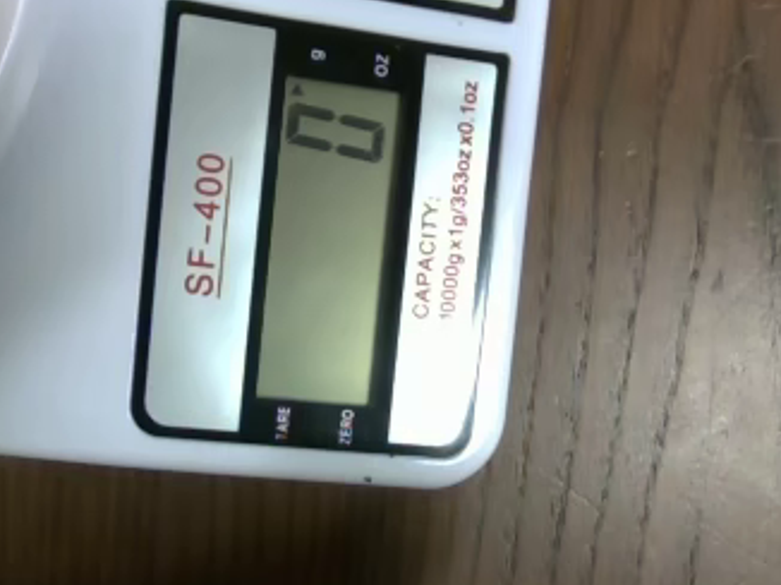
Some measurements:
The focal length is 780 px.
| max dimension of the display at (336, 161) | 5.2 centimeters |
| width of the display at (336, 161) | 1.9 centimeters |
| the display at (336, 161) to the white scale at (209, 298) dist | 3.0 centimeters |
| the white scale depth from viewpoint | 12.5 centimeters |
